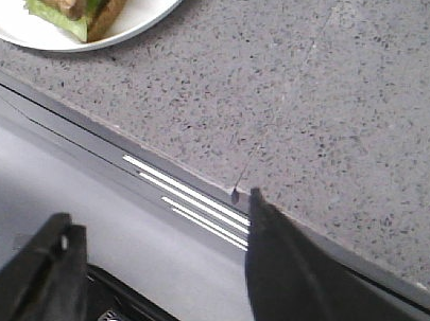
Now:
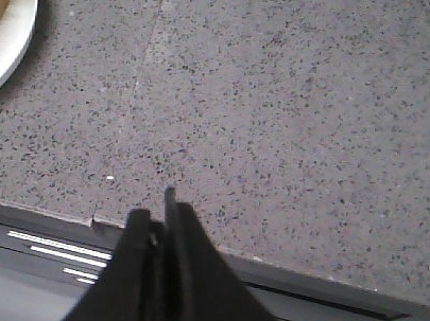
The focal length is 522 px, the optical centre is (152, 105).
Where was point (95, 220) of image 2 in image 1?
[236, 190]
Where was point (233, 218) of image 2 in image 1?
[400, 232]
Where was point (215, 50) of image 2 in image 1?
[420, 25]
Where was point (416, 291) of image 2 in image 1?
out of view
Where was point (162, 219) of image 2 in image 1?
on the gripper
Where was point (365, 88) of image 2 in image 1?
out of view
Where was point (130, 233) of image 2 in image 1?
on the gripper
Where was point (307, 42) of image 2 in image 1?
out of view
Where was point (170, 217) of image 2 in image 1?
on the gripper
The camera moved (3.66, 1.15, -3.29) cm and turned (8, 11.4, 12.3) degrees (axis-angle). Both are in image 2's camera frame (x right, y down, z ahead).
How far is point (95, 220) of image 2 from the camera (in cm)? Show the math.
In image 1: (236, 190)
Lens distortion: small
Without the rotation = (236, 190) rotated by (-8, -11.4, -12.3) degrees = (157, 255)
Parallax in x = 157 - 95 = 62 px
Pixels from centre = 157 - 152 = 5 px
Depth = (focal length * move right - pixels from centre * move ahead) / parallax = (522 * 3.66 - 5 * (-3.29)) / 62 = (1910.52 - (-16.45)) / 62 = 1926.97 / 62 = 31.1 cm
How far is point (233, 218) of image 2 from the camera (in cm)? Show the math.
In image 1: (400, 232)
Lens distortion: small
Without the rotation = (400, 232) rotated by (-8, -11.4, -12.3) degrees = (317, 255)
Parallax in x = 317 - 233 = 84 px
Pixels from centre = 317 - 152 = 165 px
Depth = (focal length * move right - pixels from centre * move ahead) / parallax = (522 * 3.66 - 165 * (-3.29)) / 84 = (1910.52 - (-542.85)) / 84 = 2453.37 / 84 = 29.2 cm
